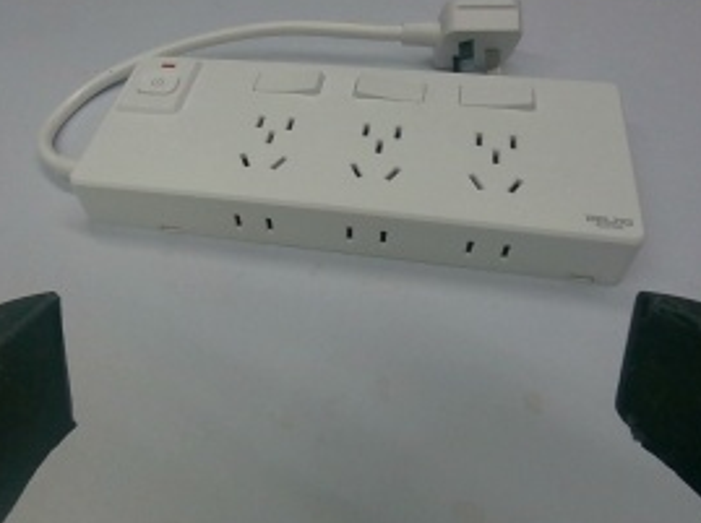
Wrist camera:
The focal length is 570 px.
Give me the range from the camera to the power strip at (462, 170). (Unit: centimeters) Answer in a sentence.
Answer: The distance between the lens and the power strip at (462, 170) is 21.0 centimeters.
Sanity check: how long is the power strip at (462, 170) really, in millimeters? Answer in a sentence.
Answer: The physical length of the power strip at (462, 170) comes to roughly 210 millimeters.
